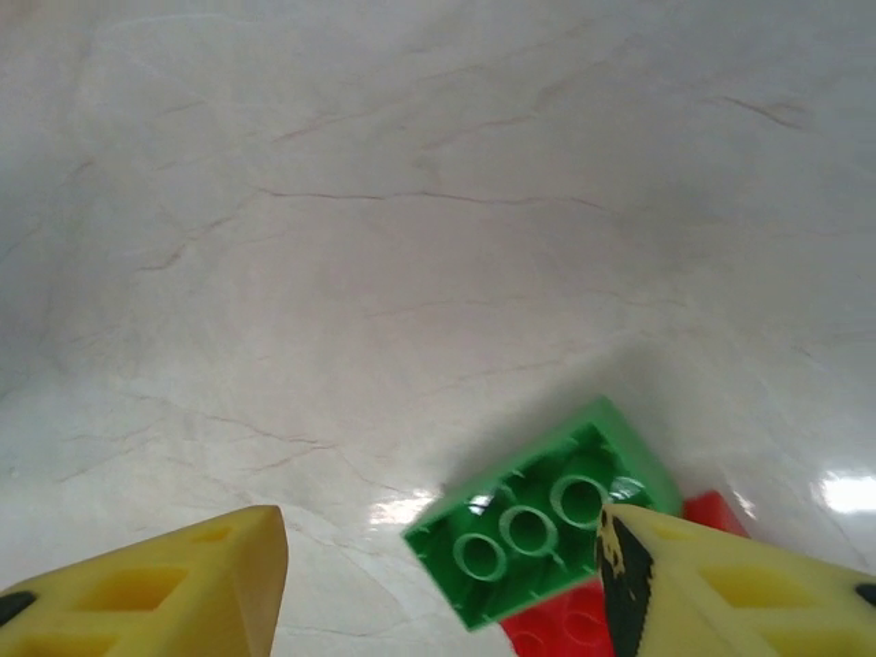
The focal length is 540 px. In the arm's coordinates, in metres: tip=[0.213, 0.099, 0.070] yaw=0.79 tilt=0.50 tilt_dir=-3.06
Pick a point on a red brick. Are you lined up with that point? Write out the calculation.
Red brick: at (575, 627)
Going straight down, the gripper lands at: (524, 429)
Error right in the picture: about 0.017 m
Error up in the picture: about -0.043 m
Picture right, in the arm's axes = (cos(yaw), sin(yaw)) = (cos(0.79), sin(0.79)) = (0.704, 0.710)
Picture up, in the arm's axes = (-sin(yaw), cos(yaw)) = (-0.710, 0.704)
Move = error right * picture right + error up * picture up = 0.017 * (0.704, 0.710) + (-0.043) * (-0.710, 0.704) = (0.042, -0.018) m
New position = tip + move = (0.213, 0.099) + (0.042, -0.018) = (0.255, 0.081) m
Distance to move = sqrt(0.042^2 + (-0.018)^2) = 0.046 m
Lined up (within 0.02 m)? 0.046 >= 0.02, so no
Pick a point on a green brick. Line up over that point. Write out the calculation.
Green brick: at (541, 529)
Going straight down, the gripper lands at: (524, 429)
Error right in the picture: about 0.008 m
Error up in the picture: about -0.021 m
Picture right, in the arm's axes = (cos(yaw), sin(yaw)) = (cos(0.79), sin(0.79)) = (0.704, 0.710)
Picture up, in the arm's axes = (-sin(yaw), cos(yaw)) = (-0.710, 0.704)
Move = error right * picture right + error up * picture up = 0.008 * (0.704, 0.710) + (-0.021) * (-0.710, 0.704) = (0.021, -0.009) m
New position = tip + move = (0.213, 0.099) + (0.021, -0.009) = (0.234, 0.090) m
Distance to move = sqrt(0.021^2 + (-0.009)^2) = 0.023 m
Lined up before the move (within 0.02 m)? 0.023 >= 0.02, so no
